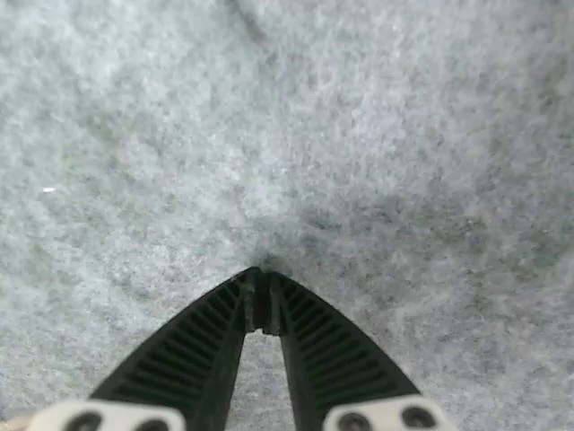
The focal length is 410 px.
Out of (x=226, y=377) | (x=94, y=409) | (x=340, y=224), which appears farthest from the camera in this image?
(x=340, y=224)

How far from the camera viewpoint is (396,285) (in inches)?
4.84

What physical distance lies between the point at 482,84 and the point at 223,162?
0.223ft

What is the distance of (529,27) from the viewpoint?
9.6cm

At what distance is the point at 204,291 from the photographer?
0.127 m

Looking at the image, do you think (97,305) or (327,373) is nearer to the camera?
(327,373)

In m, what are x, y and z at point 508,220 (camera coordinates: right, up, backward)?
(0.063, -0.002, -0.115)

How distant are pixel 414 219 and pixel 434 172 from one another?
0.046 feet

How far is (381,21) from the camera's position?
96 mm

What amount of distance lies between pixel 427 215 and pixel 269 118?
0.051 meters

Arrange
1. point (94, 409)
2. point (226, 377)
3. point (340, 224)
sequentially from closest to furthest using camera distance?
point (94, 409) → point (226, 377) → point (340, 224)

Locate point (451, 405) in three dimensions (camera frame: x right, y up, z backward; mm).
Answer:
(58, -67, -141)

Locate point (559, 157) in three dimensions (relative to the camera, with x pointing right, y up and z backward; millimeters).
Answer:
(73, 14, -108)

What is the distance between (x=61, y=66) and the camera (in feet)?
0.334

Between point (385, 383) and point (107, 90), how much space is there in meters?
0.095

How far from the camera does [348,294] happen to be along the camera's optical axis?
0.408 feet

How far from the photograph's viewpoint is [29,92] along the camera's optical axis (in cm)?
10.4

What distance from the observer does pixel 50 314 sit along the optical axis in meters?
0.132

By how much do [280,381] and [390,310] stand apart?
4.6 cm

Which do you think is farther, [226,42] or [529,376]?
[529,376]

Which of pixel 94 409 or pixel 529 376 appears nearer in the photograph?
pixel 94 409

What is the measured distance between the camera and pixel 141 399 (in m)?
0.077

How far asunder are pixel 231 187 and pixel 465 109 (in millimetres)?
64
